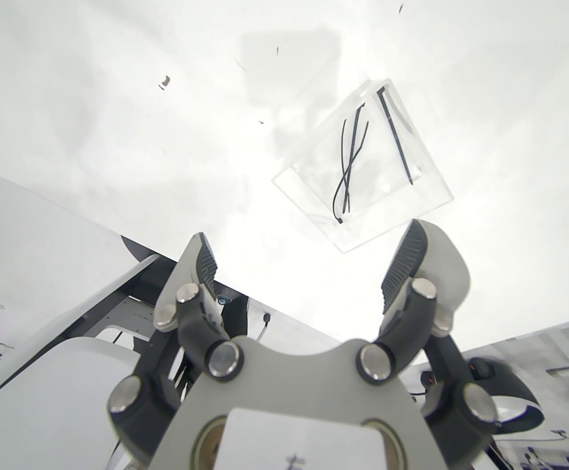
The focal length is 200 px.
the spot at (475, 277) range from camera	23 cm
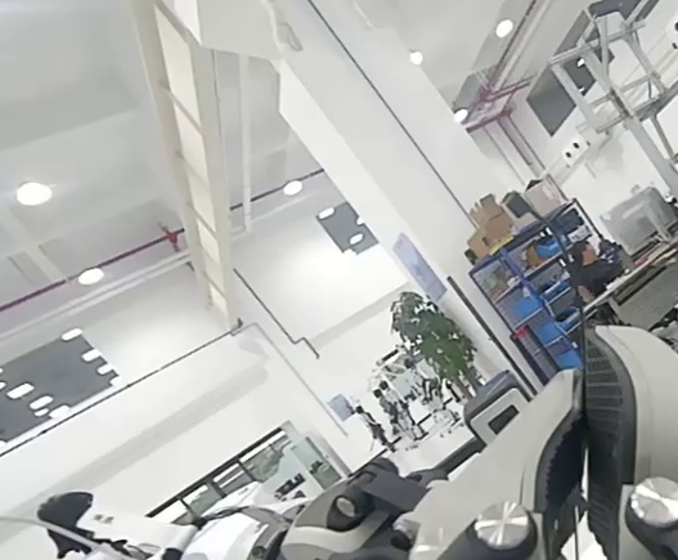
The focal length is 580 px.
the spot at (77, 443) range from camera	692 cm
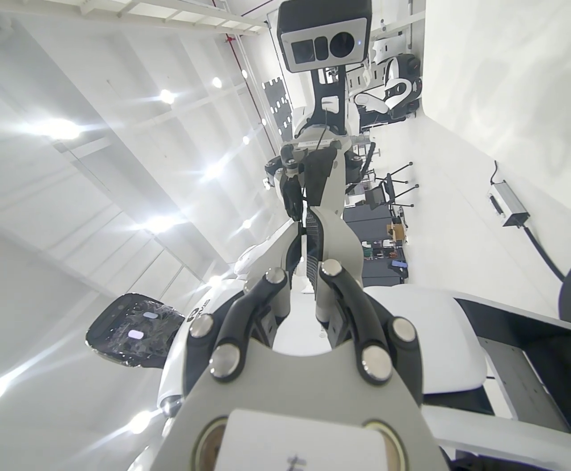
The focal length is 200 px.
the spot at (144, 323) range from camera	54 cm
